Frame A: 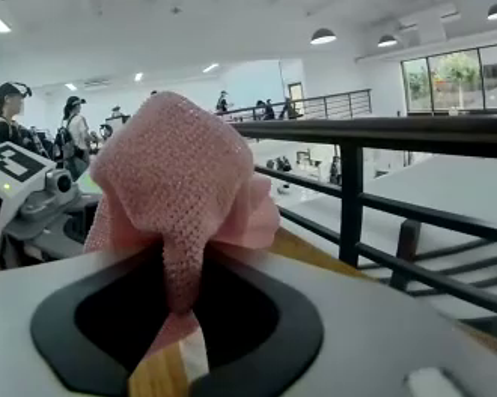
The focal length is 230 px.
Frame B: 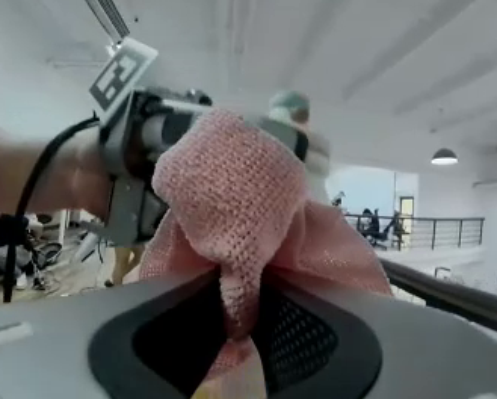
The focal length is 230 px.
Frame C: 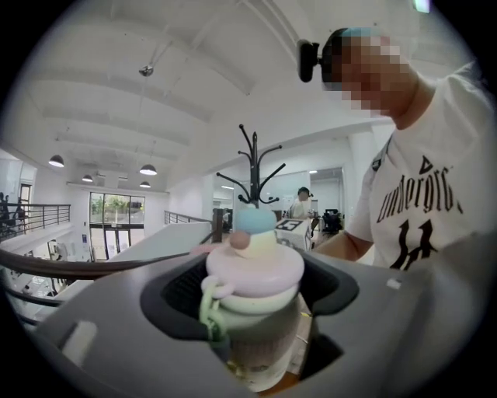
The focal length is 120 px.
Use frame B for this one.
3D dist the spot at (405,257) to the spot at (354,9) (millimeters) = 5158
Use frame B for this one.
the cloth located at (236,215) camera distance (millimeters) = 97
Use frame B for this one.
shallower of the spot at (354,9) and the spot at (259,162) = spot at (259,162)
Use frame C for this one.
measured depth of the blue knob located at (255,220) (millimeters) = 87
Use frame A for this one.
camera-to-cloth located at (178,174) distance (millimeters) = 92
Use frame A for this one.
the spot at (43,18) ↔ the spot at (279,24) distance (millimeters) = 4998
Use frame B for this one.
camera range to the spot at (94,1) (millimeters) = 1408
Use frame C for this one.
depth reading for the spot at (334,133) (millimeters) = 1077
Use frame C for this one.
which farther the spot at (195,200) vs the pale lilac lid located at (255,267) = spot at (195,200)
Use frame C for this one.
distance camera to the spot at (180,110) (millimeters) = 2224
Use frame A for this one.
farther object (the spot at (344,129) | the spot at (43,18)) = spot at (43,18)
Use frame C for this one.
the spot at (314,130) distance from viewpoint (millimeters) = 1138
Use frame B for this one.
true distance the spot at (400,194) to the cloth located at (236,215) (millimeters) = 6155
